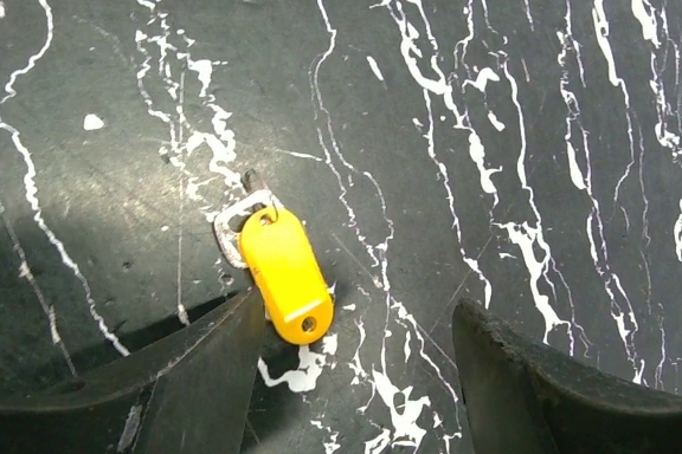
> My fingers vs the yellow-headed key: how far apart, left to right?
2.7 cm to the left to line up with the yellow-headed key.
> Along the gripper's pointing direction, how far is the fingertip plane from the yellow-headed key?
Something like 1.6 cm.
